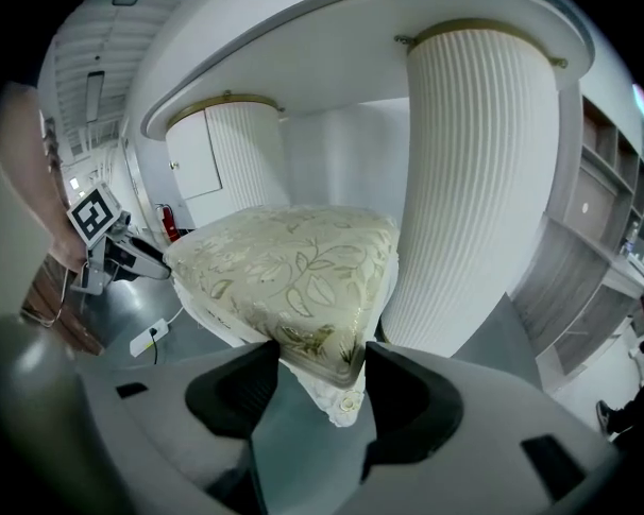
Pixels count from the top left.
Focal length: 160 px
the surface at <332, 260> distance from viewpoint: 0.127 m
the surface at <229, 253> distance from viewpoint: 0.146 m
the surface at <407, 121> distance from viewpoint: 0.485 m
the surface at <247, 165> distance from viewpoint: 0.403 m
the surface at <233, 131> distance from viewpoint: 0.339 m
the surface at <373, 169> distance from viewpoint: 0.633 m
